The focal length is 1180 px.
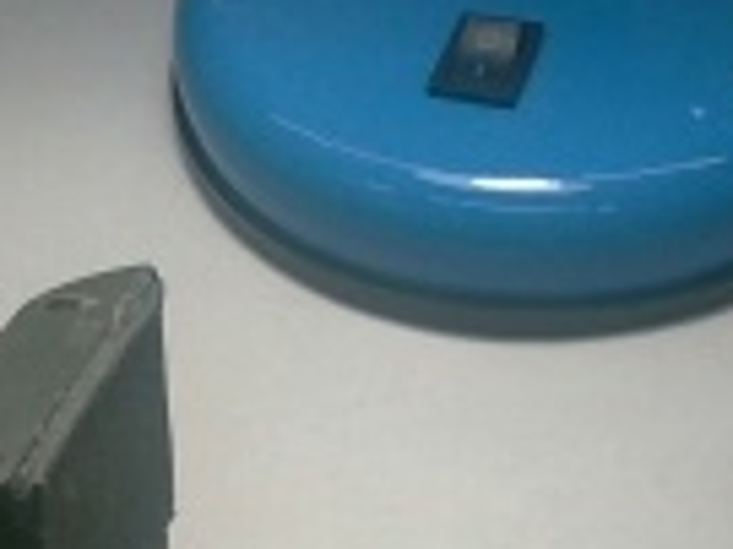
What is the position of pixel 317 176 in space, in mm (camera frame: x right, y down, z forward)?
(-8, -16, 198)

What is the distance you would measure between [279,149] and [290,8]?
1.27 inches

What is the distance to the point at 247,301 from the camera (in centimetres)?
20.8

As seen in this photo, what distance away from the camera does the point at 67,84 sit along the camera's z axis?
25.1cm

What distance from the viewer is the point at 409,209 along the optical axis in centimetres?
19.1

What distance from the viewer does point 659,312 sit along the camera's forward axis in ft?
0.65

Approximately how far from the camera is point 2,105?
249mm

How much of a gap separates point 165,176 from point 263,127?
0.112 ft

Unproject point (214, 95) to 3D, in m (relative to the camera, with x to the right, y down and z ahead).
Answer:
(-0.027, -0.031, 0.212)

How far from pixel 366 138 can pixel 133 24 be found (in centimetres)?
8.7

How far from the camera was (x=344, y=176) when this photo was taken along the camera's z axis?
196 mm

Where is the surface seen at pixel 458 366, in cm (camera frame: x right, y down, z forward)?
(1.5, 1.5, 19.5)

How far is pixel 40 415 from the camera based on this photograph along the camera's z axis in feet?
0.26

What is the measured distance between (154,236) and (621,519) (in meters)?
0.10

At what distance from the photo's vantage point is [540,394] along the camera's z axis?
0.19 meters

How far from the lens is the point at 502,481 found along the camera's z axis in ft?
0.59
